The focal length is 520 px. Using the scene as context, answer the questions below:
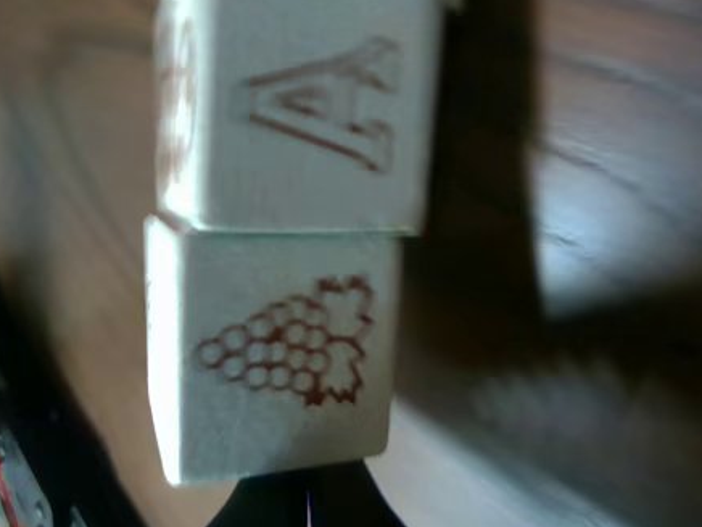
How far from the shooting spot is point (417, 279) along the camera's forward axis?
9.4 centimetres

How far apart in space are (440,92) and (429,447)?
0.064 meters

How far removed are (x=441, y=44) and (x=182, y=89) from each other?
0.040 metres

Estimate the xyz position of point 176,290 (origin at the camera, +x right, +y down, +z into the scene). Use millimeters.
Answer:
(-23, 4, 68)

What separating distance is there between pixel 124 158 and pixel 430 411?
119 millimetres

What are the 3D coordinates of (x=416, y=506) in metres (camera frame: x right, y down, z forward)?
(0.013, 0.049, 0.108)

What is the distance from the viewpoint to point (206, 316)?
0.069 m

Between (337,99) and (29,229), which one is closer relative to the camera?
(337,99)

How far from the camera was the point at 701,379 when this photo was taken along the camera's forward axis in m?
0.070

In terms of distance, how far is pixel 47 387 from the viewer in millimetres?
272

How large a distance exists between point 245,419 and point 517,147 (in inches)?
2.14

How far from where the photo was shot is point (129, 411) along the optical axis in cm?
20.5

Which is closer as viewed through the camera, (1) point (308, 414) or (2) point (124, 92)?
(1) point (308, 414)

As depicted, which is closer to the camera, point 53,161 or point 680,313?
point 680,313

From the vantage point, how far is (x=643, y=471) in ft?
0.253

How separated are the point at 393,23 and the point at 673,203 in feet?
0.136

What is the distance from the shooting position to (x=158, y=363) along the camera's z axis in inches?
2.97

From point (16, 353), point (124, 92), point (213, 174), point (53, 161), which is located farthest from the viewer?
point (16, 353)

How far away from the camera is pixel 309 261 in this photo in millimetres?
73

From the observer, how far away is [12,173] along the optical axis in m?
0.237

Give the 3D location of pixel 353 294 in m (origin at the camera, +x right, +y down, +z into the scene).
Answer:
(0.000, 0.004, 0.076)

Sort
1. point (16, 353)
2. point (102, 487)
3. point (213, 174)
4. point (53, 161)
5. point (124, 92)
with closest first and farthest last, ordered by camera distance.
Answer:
1. point (213, 174)
2. point (124, 92)
3. point (53, 161)
4. point (102, 487)
5. point (16, 353)

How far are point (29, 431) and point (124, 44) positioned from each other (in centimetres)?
20.6
